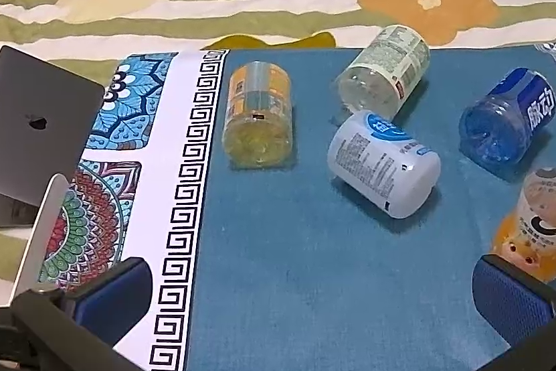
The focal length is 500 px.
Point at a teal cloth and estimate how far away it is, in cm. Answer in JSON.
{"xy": [322, 286], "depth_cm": 36.1}
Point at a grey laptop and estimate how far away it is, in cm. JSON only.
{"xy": [28, 132], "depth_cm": 65.9}
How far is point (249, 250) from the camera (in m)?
0.384
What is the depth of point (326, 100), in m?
0.503
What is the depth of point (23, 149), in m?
0.637
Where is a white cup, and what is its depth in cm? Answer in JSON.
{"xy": [381, 165], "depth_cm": 36.9}
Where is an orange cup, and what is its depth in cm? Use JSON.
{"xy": [548, 219], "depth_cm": 29.0}
